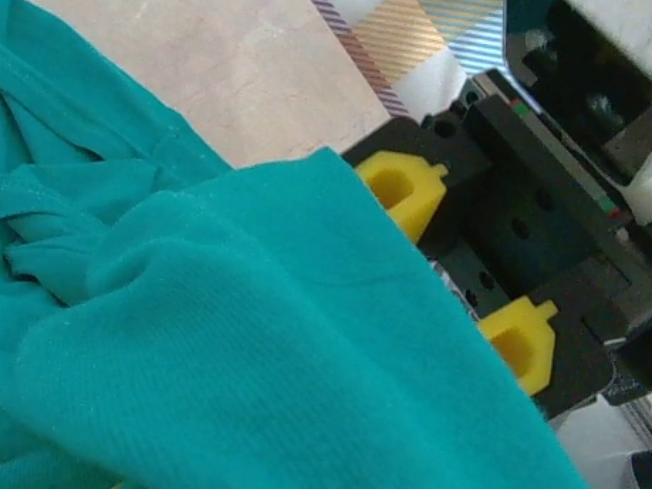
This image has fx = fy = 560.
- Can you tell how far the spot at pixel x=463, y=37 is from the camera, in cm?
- 64.9 cm
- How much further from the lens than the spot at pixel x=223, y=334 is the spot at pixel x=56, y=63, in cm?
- 23.9 cm
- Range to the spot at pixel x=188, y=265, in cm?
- 8.1 cm
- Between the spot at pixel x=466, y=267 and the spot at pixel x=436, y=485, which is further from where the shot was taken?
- the spot at pixel x=466, y=267
